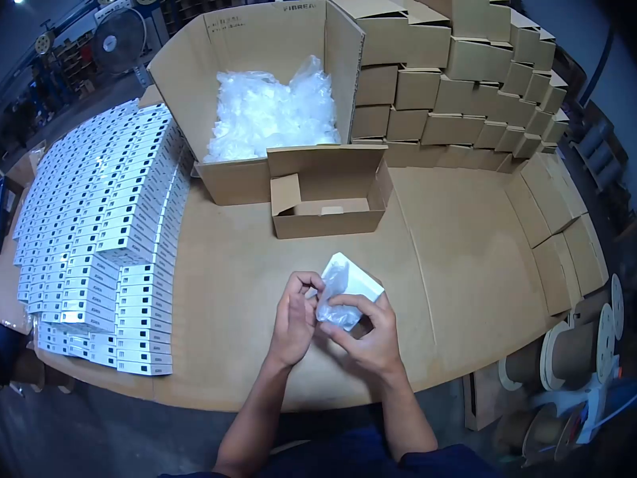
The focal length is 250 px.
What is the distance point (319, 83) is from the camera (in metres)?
0.48

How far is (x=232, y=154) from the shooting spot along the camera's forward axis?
17.62 inches

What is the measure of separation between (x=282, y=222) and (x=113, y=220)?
13.46 inches

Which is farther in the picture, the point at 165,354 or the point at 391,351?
the point at 165,354

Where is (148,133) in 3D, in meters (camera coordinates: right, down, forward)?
(-0.387, -0.247, 0.429)

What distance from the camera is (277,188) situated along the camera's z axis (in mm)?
455

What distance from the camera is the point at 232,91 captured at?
0.47m

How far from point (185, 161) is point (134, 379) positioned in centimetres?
53.7

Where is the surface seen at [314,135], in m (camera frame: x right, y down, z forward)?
(-0.005, -0.212, 0.476)

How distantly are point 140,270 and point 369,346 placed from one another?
1.415 ft

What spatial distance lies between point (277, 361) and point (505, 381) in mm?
1532

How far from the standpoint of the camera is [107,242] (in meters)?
0.31

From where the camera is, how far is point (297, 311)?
263 millimetres

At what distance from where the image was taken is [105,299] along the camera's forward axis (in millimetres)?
318

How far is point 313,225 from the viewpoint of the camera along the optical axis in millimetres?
500

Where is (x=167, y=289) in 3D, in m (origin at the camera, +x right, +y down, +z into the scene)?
(-0.314, 0.106, 0.438)

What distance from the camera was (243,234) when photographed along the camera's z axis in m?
0.53

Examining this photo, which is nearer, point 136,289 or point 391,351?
point 391,351

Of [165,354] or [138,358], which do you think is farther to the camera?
[165,354]

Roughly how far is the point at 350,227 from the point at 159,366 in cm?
47.4

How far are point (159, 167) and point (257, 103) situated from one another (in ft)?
0.84
